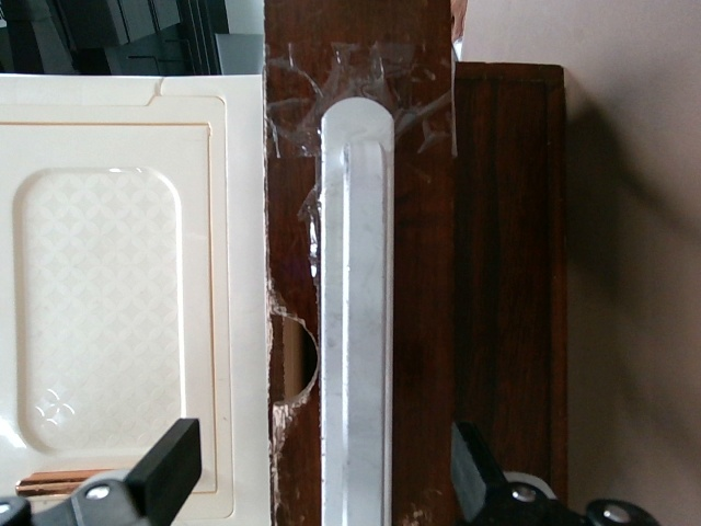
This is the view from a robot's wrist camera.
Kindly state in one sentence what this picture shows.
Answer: The picture shows a gripper's view of a long, pale metallic bar against dark brown wood, beside a glossy cream panel.
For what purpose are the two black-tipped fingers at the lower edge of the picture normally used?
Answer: Gripping and holding objects.
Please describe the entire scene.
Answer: A long, pale metallic bar with a rounded end lies along a dark reddish-brown wooden surface that has clear tape stuck to it and a hole with chipped edges. To the left is a glossy cream panel with a patterned, recessed area, and to the right are another dark wooden piece and a plain, pinkish-beige surface. Two black gripper fingers are visible at the bottom of the view.
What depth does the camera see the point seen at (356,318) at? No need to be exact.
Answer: 147 mm
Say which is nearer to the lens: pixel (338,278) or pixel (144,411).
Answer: pixel (338,278)
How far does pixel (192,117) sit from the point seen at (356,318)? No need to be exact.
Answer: 226 mm
